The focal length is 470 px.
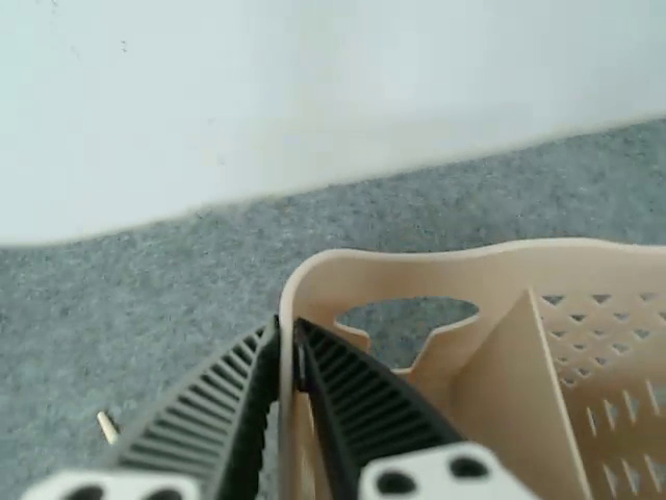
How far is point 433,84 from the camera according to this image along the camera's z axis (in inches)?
12.77

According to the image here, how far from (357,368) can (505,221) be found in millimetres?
245

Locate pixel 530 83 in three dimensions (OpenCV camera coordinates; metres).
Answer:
(0.142, -0.121, 0.339)

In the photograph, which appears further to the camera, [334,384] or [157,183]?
[157,183]

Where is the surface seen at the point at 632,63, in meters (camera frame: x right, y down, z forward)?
(0.216, -0.137, 0.339)

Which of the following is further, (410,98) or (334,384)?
(410,98)

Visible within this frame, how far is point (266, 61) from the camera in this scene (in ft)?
0.937

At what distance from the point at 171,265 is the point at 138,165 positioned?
0.255 feet

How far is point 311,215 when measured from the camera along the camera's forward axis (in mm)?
325

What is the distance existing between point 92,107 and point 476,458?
29.8 centimetres

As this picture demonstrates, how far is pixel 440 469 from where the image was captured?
0.072 metres

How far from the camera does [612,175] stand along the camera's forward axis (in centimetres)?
33.5

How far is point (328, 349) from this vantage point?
0.380 ft

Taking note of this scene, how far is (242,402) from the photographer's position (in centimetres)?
9.4

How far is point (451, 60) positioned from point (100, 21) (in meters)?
0.209

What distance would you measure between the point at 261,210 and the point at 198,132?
0.067 metres

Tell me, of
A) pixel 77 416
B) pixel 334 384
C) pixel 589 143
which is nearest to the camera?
pixel 334 384

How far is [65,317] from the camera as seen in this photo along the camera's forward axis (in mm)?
291

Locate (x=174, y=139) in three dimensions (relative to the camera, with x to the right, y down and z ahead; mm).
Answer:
(-107, -77, 319)

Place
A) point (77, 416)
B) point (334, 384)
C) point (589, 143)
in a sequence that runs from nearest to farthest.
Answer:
point (334, 384), point (77, 416), point (589, 143)

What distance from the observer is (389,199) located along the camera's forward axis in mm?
327

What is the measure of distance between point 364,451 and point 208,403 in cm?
3.2

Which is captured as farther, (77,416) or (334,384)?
(77,416)
